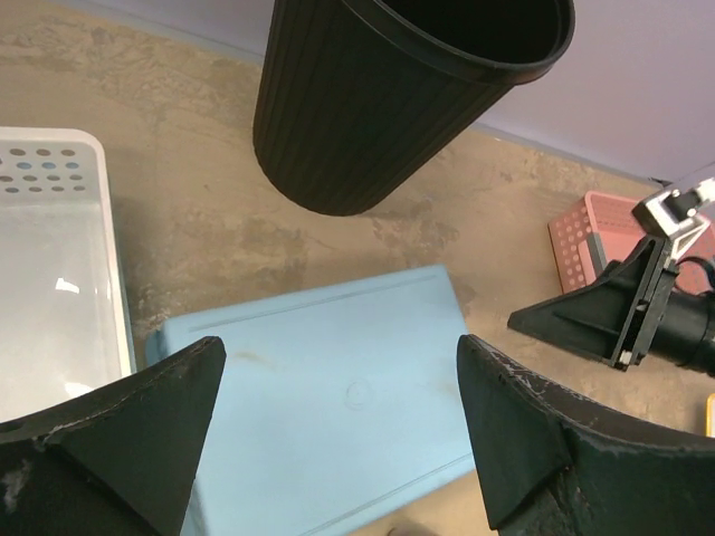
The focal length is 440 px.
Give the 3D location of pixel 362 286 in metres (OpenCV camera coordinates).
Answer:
(-0.001, 0.013, 0.400)

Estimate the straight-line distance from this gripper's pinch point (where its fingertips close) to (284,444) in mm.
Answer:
214

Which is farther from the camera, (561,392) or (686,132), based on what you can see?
(686,132)

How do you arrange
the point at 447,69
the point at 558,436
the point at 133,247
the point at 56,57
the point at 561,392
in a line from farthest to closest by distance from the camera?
the point at 56,57, the point at 133,247, the point at 447,69, the point at 561,392, the point at 558,436

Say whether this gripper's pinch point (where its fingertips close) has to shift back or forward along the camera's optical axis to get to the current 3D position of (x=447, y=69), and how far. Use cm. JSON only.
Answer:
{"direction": "forward", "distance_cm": 12.9}

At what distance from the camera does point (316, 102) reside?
0.35 m

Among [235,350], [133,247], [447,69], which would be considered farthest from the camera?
[133,247]

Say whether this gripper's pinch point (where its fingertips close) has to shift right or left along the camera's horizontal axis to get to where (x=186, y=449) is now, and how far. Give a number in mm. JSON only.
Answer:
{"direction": "left", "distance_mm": 39}

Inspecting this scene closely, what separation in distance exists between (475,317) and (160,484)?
0.48 meters

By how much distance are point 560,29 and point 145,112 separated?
408 millimetres

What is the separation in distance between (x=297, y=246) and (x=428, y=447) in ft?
0.81

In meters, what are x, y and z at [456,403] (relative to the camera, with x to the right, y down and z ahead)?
(0.085, 0.121, 0.397)

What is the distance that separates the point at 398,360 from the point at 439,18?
345 mm

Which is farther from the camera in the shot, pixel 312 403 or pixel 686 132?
pixel 686 132

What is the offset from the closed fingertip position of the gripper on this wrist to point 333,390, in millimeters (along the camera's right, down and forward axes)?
(-16, 72, 208)

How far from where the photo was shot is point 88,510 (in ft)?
0.24

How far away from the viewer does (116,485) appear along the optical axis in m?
0.08

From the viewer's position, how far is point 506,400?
3.91 inches

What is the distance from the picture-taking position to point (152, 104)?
1.537 ft

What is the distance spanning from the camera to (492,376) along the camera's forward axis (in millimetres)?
110

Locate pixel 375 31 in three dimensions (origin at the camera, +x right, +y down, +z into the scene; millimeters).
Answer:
(8, -150, 269)

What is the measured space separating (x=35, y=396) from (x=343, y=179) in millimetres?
317

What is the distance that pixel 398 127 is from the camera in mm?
345

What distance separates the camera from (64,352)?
1.153 feet

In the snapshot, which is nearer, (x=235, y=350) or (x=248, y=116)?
(x=235, y=350)

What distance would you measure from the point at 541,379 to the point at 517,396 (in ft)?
0.04

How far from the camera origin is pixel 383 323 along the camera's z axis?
395 mm
